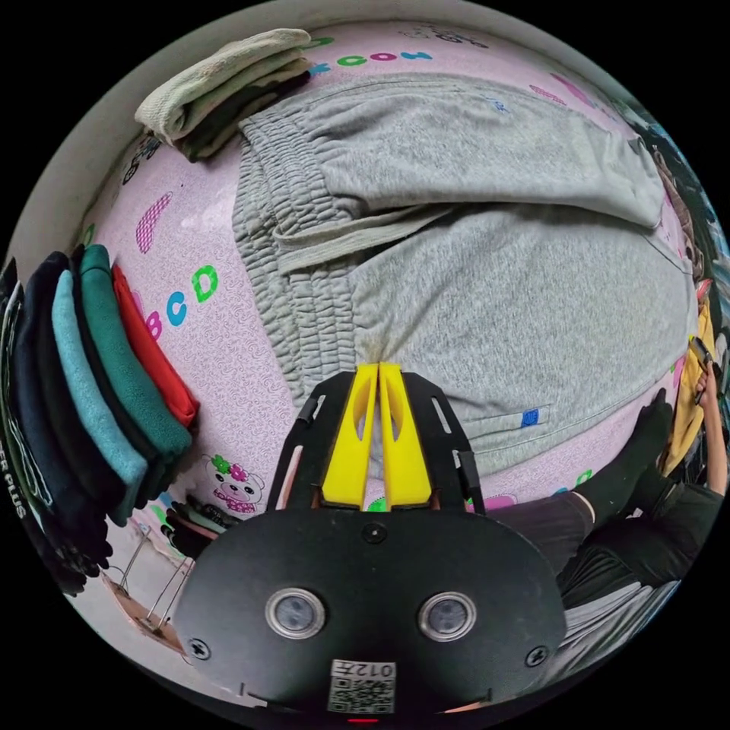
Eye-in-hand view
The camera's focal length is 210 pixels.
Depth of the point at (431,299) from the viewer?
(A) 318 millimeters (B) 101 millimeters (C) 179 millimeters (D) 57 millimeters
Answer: C
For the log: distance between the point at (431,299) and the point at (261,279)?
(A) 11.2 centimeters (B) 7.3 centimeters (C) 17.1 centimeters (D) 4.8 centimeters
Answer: C
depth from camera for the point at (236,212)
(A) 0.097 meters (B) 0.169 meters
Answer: B
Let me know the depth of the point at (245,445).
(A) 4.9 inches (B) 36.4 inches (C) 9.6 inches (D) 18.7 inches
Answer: C
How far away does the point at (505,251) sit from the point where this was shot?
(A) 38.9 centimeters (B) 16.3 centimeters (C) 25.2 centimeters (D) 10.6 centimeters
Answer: B
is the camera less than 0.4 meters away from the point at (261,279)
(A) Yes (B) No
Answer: A
